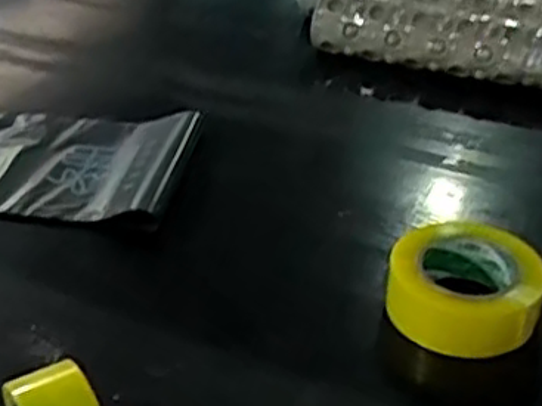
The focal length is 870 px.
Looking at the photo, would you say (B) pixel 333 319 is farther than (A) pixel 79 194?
No

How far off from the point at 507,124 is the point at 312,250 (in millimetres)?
504

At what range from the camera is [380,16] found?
124.7 cm

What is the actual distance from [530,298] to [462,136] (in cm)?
47.2

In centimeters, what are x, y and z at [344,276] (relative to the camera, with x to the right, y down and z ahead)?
(6.9, 6.9, 81.4)

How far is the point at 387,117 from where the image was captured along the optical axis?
1.206 m

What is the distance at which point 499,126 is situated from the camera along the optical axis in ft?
4.071

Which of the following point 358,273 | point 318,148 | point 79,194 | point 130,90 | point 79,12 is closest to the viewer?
point 358,273

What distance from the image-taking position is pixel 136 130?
103.1 cm

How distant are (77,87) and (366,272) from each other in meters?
0.625

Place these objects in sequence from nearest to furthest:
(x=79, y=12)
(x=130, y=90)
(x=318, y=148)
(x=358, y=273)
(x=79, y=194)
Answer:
(x=358, y=273) → (x=79, y=194) → (x=318, y=148) → (x=130, y=90) → (x=79, y=12)

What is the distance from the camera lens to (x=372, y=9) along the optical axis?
48.54 inches

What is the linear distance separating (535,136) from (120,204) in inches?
24.91

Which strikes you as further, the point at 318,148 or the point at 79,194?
the point at 318,148

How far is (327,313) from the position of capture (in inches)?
30.35

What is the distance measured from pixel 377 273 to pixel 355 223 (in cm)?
11.9

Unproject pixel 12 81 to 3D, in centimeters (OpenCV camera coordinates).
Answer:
(-35.6, -16.7, 117.7)

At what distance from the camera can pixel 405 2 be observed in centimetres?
147.5

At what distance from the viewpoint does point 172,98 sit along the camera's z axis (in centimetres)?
122.6

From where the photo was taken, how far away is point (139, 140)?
0.995m

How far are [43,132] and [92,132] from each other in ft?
0.189

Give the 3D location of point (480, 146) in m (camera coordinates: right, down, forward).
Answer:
(0.272, -0.073, 1.161)
